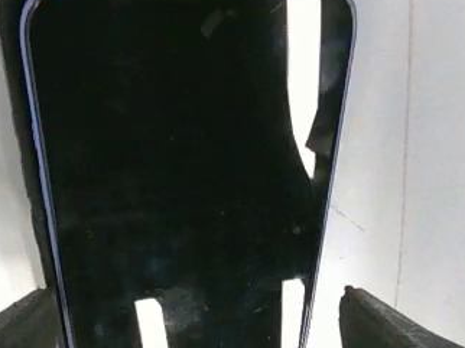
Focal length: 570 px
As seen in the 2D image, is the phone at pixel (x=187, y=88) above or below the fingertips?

above

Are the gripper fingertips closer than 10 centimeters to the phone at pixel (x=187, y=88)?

yep

